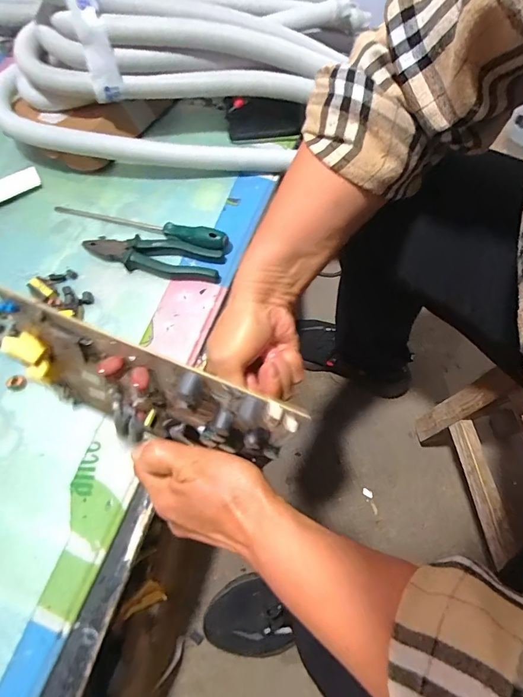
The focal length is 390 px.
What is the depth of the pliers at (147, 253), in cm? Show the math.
Edge pixels: (81, 244), (216, 270)
Actual span across the line of sight ≈ 19.0 cm
Apparent span = √((216 − 81)² + (270 − 244)²) = 137 px
Distance = focal length × actual span / apparent span = 390 × 19.0 / 137 = 54.1 cm
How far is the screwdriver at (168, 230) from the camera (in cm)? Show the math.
Edge pixels: (55, 207), (229, 242)
Actual span across the line of sight ≈ 25.5 cm
Apparent span = √((229 − 55)² + (242 − 207)²) = 177 px
Distance = focal length × actual span / apparent span = 390 × 25.5 / 177 = 56.2 cm
